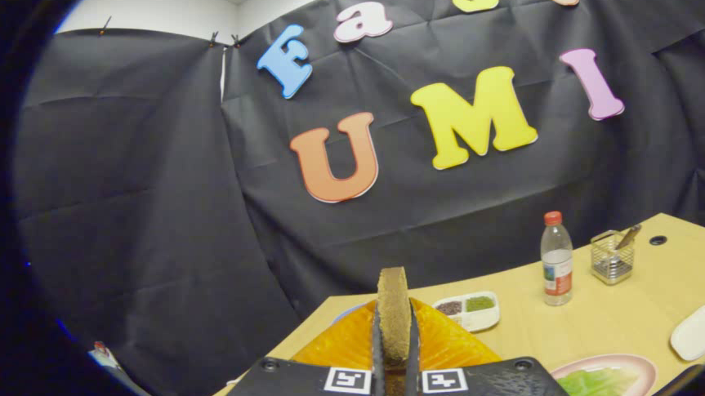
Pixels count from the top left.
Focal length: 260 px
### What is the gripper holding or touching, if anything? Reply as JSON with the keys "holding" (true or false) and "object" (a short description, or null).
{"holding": true, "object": "brown, bread-like piece"}

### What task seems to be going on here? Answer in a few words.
Handling or preparing food.

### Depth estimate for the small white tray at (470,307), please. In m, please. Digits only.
0.506

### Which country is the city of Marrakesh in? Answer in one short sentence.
Marrakesh is in Morocco.

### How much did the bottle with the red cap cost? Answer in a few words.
Can't tell from the photo.

